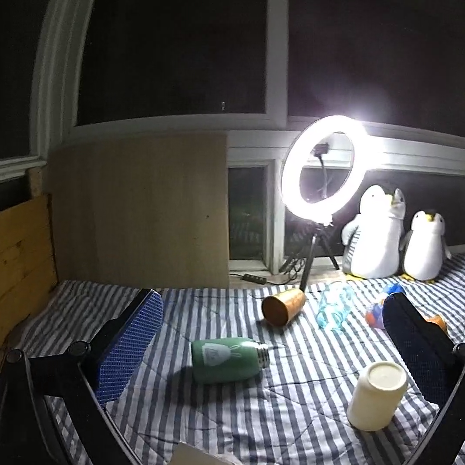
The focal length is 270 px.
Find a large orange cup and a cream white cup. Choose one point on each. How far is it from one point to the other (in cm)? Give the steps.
Large orange cup: at (280, 307), depth ≈ 55.2 cm
Cream white cup: at (381, 386), depth ≈ 27.6 cm
Gap across the image ≈ 12.7 cm
Depth gap = 55.2 - 27.6 = 27.6 cm
Distance = sqrt(gap across the image^2 + depth gap^2) = sqrt(12.7^2 + 27.6^2) = 30.4 cm
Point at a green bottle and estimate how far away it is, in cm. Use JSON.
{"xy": [219, 360], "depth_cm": 36.9}
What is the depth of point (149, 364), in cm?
40.4
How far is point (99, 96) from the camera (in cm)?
63.5
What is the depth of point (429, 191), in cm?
85.9
